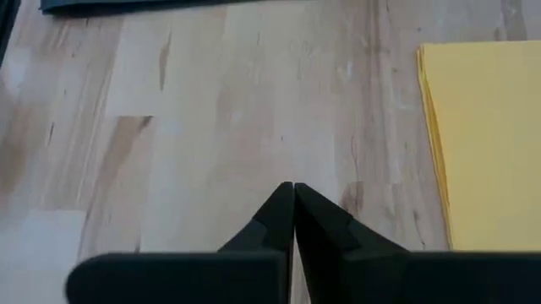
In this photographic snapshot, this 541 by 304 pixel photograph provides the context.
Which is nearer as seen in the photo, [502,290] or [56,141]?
[502,290]

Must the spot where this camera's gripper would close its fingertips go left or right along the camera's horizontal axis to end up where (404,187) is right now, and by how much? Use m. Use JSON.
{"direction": "right", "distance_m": 0.080}

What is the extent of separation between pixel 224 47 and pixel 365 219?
16.8 centimetres

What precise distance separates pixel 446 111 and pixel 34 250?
0.303 m

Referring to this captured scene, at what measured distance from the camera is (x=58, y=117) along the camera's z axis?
0.702ft

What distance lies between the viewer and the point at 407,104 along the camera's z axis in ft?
0.649

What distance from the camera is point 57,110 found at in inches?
8.50

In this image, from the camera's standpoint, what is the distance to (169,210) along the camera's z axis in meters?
0.190

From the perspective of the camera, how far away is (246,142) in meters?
0.199

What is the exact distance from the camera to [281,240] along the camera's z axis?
0.202ft

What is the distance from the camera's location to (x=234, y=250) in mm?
58

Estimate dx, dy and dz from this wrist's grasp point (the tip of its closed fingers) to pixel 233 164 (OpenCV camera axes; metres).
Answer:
(-0.036, -0.010, 0.086)

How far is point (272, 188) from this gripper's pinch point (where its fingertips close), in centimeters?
8.1

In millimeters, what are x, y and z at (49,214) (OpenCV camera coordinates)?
(-158, 44, 194)

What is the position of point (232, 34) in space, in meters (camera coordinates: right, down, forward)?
(-0.030, -0.097, 0.224)

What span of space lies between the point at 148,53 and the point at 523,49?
286mm

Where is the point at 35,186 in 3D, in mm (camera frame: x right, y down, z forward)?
(-173, 25, 200)

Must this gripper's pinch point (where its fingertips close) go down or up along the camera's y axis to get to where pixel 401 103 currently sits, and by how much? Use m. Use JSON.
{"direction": "up", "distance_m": 0.054}

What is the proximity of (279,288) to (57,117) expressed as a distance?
0.250 m

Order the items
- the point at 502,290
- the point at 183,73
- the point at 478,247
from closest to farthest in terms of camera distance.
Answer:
the point at 502,290
the point at 478,247
the point at 183,73

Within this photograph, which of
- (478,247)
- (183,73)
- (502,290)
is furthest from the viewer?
(183,73)

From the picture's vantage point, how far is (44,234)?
0.625 feet

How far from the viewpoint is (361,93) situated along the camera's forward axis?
7.98 inches

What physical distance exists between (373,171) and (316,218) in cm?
12.8

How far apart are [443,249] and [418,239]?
1.6cm

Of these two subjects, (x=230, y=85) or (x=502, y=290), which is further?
(x=230, y=85)
